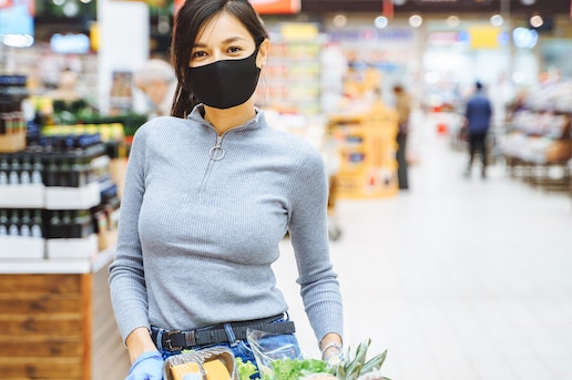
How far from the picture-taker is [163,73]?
6.92 metres

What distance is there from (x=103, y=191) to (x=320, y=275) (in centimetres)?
268

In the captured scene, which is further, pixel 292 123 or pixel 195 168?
pixel 292 123

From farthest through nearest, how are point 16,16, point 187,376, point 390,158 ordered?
1. point 16,16
2. point 390,158
3. point 187,376

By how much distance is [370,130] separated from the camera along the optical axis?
14.7m

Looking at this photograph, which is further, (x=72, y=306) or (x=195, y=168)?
(x=72, y=306)

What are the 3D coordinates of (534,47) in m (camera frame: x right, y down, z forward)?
(8.78, -5.04, 34.63)

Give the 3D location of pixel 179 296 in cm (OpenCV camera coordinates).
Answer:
(-23, 23, 215)

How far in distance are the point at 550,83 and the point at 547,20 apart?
31.5 feet

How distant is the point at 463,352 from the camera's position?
6189 millimetres

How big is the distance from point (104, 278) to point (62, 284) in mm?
407

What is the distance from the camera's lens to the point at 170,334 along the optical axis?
7.10 ft

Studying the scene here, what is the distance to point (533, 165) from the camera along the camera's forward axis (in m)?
16.9

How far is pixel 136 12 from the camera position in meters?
14.4

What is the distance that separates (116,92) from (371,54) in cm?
2020

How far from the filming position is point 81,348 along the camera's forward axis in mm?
4280

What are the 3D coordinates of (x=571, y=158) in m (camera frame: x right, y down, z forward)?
(4.48, -0.49, 15.39)

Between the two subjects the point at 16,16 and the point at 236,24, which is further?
the point at 16,16

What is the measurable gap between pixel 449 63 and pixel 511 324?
31885 millimetres

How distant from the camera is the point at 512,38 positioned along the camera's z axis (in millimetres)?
33476

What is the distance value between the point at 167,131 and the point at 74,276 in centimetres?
219

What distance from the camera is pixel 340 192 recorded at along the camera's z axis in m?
14.8

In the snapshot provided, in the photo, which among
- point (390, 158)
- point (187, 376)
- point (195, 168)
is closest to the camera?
point (187, 376)
